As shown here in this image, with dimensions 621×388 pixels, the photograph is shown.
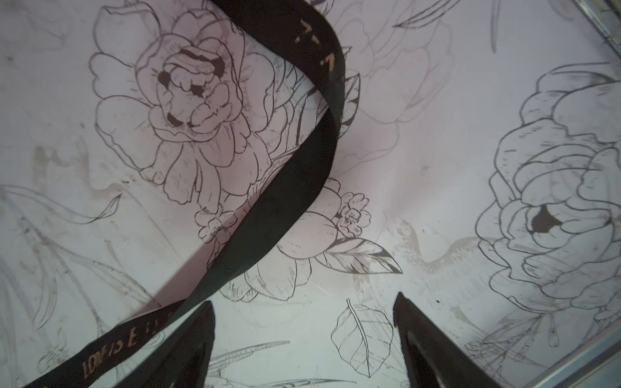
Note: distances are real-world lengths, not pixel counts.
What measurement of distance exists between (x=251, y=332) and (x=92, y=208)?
0.12 m

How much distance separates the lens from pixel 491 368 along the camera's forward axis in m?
0.14

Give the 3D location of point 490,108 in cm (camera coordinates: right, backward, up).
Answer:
(9.2, -10.8, 3.7)

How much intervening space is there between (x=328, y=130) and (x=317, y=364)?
146 millimetres

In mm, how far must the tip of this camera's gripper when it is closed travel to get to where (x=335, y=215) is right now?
51

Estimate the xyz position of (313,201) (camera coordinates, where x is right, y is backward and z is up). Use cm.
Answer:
(0.5, -12.3, -0.6)

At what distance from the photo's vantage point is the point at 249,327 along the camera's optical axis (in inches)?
5.71

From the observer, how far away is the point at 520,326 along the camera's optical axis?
136 millimetres

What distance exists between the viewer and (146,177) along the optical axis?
0.407 ft

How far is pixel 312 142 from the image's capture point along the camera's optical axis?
115 mm

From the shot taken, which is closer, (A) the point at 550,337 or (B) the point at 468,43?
(B) the point at 468,43

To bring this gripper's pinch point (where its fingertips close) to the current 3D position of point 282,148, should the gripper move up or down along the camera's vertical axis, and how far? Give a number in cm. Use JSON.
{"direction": "up", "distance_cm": 7.1}

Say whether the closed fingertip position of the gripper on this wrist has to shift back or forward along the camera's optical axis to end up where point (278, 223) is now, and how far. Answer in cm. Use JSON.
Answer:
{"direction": "forward", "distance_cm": 3.2}

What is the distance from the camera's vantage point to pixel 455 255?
127 mm

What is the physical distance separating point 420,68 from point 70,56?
0.576 feet

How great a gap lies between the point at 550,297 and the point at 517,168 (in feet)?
0.27

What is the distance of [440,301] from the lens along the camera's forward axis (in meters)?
0.14

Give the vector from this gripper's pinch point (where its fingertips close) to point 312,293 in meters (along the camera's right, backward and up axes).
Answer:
(0.006, -0.043, -0.011)

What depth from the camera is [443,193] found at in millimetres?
119

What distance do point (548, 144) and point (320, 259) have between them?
0.432 ft

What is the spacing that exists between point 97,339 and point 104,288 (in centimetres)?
4.1

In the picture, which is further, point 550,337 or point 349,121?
point 550,337

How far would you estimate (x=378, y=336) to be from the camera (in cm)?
14.2

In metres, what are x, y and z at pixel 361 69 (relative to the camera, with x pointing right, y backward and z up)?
(0.028, -0.107, 0.055)

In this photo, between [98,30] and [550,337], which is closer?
[98,30]
